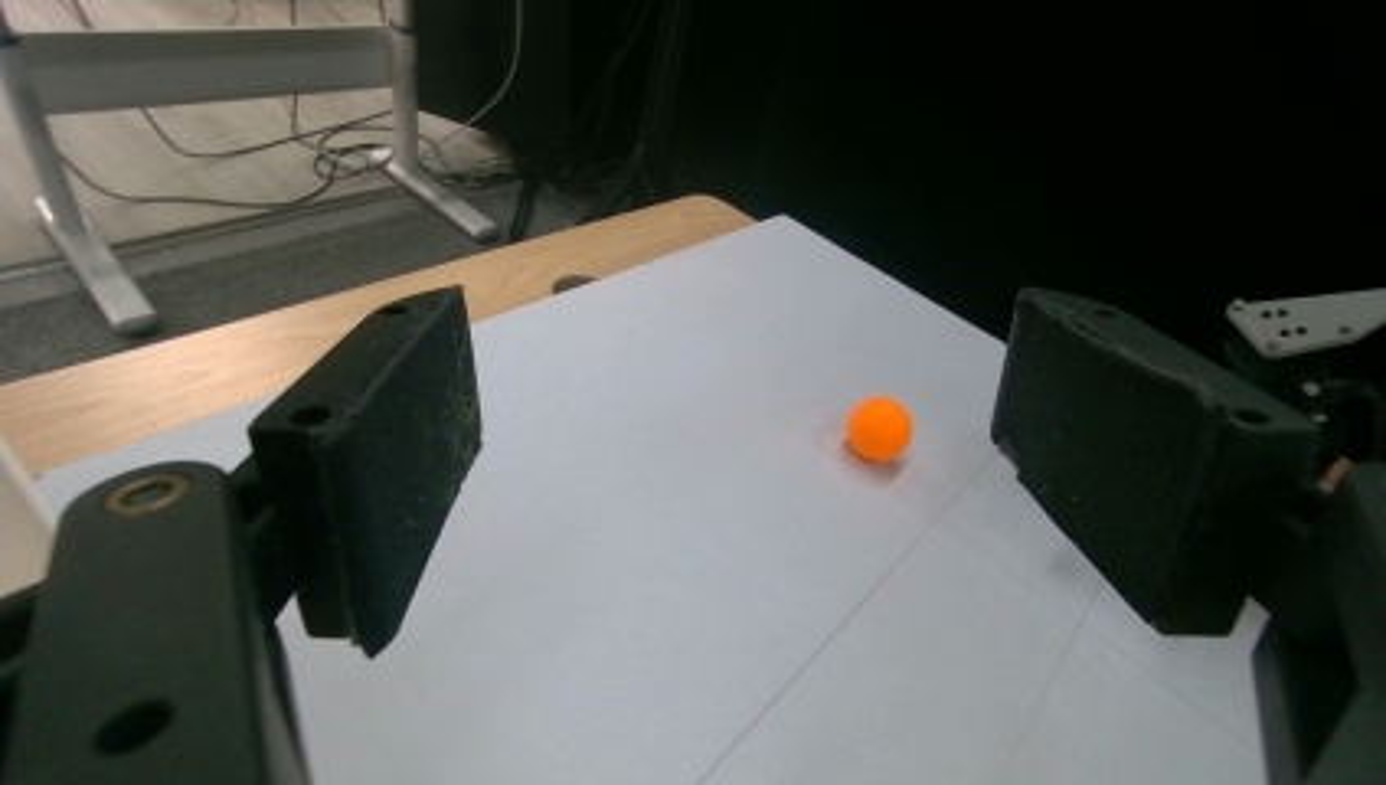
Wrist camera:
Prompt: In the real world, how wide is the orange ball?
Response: 37 millimeters.

